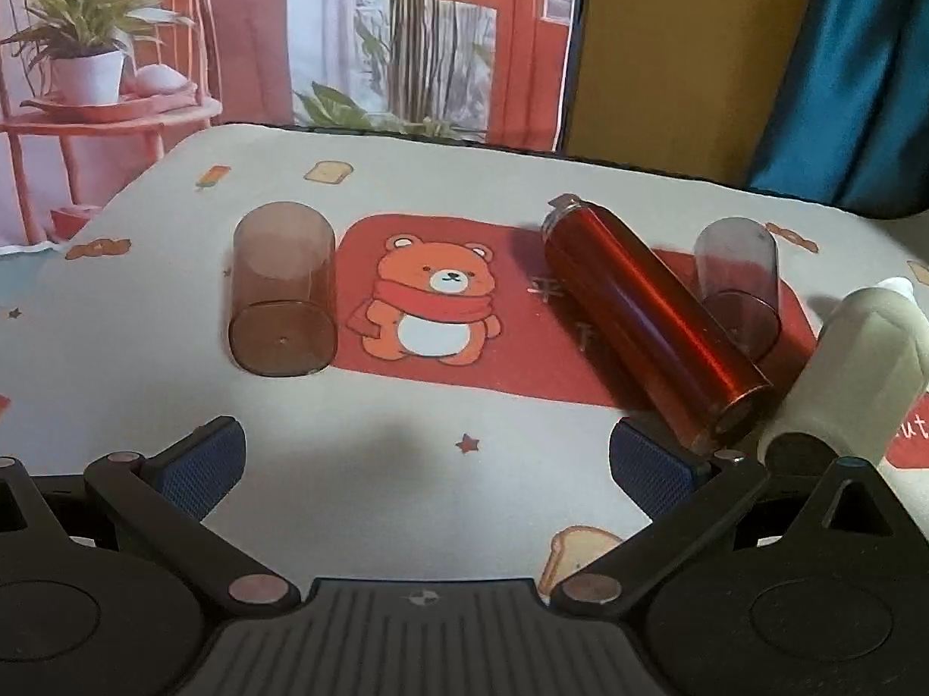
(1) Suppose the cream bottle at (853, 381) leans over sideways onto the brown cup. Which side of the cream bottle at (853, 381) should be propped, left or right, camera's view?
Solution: left
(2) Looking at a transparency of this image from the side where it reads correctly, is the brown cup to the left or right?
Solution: left
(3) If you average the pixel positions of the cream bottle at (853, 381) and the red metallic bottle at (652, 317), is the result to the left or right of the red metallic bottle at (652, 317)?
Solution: right
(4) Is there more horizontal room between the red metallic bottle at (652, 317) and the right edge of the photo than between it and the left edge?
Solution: no
